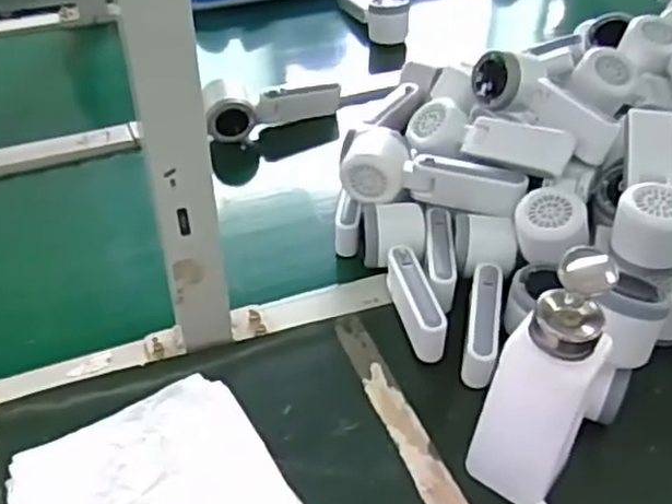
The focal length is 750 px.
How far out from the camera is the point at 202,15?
114.6 cm

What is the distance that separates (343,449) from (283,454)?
0.04 m

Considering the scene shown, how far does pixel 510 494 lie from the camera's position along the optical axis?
514 millimetres

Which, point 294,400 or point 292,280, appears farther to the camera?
point 292,280

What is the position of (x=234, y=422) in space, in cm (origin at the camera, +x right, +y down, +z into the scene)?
(-6.8, 11.4, 49.8)

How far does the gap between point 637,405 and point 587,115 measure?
0.25 meters

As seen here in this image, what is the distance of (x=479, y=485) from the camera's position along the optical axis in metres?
0.53

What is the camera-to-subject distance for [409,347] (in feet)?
2.02

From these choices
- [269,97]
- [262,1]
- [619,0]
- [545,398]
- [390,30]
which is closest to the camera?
[545,398]

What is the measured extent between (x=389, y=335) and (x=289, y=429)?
4.99 inches

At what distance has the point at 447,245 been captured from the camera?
2.155 ft

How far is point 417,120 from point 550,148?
0.14 metres

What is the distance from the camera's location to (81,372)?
1.961 ft

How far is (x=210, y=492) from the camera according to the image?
1.544ft

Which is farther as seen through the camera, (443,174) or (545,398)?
(443,174)

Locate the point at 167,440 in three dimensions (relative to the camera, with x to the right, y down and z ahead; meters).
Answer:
(-0.109, 0.122, 0.482)

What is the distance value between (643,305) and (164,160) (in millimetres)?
342

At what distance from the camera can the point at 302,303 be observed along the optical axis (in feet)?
2.15

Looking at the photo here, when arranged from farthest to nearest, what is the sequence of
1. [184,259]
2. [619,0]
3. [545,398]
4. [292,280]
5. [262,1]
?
[619,0]
[262,1]
[292,280]
[184,259]
[545,398]

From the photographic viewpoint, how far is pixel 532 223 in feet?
2.04

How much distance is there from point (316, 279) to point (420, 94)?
274 mm

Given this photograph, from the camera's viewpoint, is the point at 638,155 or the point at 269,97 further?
the point at 269,97

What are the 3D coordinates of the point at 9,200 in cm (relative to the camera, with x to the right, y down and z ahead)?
(-34.9, -5.5, 79.4)
